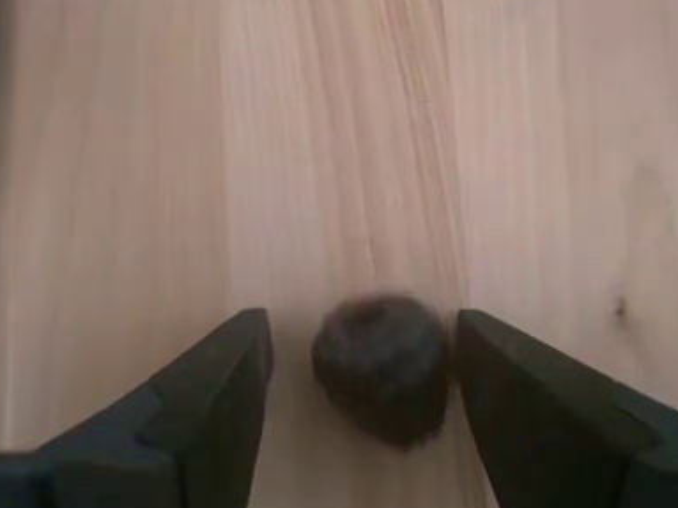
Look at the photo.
From the viewpoint of this photo, the spot at (x=342, y=227) is 111 mm away.
From where the picture was taken, the spot at (x=356, y=89) is about 115 mm away.
Measured from the camera, the spot at (x=227, y=38) is 116 mm away.
The z-distance from the camera to the spot at (x=593, y=50) is 119 mm.
The distance from the camera to the spot at (x=455, y=30) is 118 mm.
From where the picture was taken, the spot at (x=583, y=163) is about 115 mm away.
